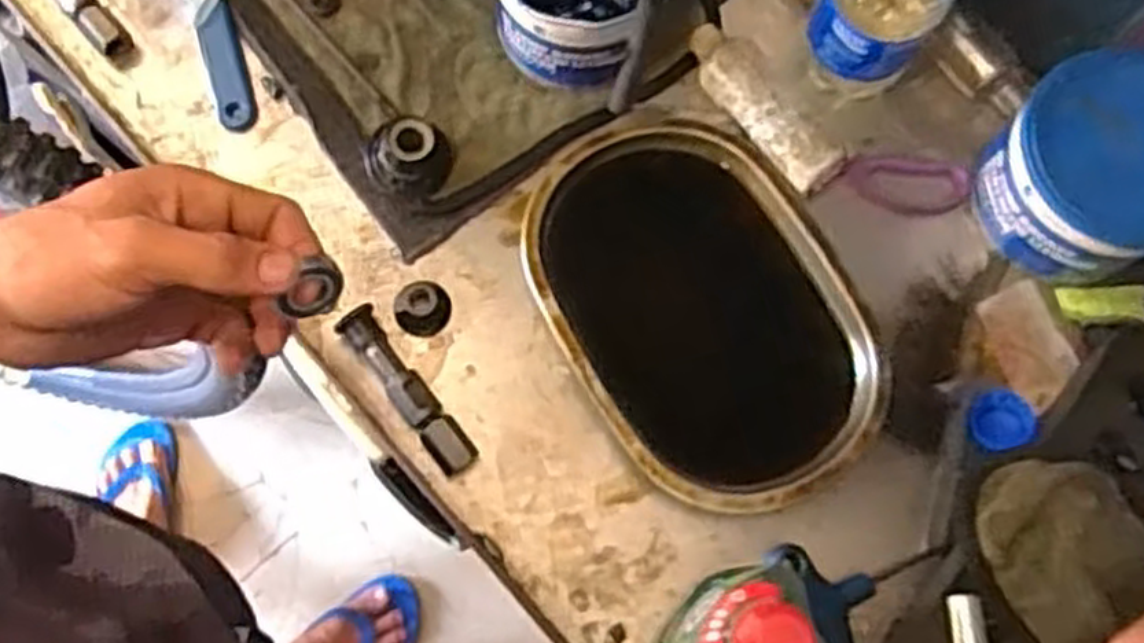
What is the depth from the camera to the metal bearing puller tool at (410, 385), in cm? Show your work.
Opposite edges: (346, 313), (466, 472)
Real size across the view ≈ 10.8 cm
Size in the image = √((466 − 346)² + (472 − 313)²) = 199 px
Focal length ≈ 1060 px
Depth = focal length × real size ÷ size in the image = 1060 × 10.8 ÷ 199 = 57.5 cm
